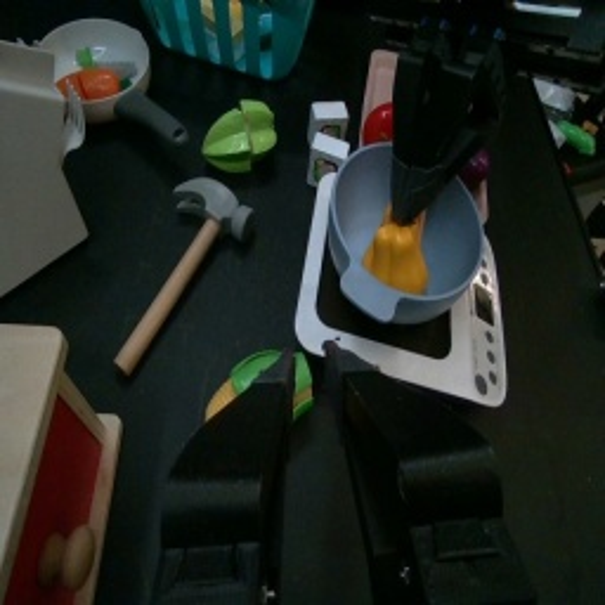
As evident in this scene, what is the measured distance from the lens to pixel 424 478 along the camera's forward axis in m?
0.071

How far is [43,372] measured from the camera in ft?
0.586

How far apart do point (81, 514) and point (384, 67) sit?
54.8 centimetres

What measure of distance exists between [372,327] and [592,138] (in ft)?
3.086

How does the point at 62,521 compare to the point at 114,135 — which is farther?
the point at 114,135

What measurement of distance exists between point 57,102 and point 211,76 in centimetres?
24.6

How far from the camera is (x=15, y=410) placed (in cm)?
17.0

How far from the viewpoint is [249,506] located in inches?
2.73

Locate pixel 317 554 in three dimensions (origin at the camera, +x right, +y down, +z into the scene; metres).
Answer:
(0.010, 0.134, 0.263)

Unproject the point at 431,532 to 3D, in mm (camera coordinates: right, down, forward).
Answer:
(24, 33, 70)

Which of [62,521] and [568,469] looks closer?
[62,521]

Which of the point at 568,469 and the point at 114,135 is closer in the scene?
the point at 568,469

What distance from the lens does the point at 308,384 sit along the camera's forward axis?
277mm

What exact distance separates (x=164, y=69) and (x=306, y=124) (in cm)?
19.0

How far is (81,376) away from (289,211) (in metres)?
0.227

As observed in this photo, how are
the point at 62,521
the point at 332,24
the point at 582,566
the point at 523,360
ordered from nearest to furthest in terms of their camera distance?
1. the point at 62,521
2. the point at 582,566
3. the point at 523,360
4. the point at 332,24

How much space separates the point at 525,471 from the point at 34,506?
1.145 ft

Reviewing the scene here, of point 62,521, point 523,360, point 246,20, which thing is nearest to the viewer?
point 62,521

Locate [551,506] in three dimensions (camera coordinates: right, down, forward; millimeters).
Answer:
(205, 125, 303)

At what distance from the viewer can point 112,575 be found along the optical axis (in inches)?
9.46

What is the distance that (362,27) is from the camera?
1.914 feet

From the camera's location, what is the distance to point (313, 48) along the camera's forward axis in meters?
0.540

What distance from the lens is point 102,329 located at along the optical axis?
0.311 m
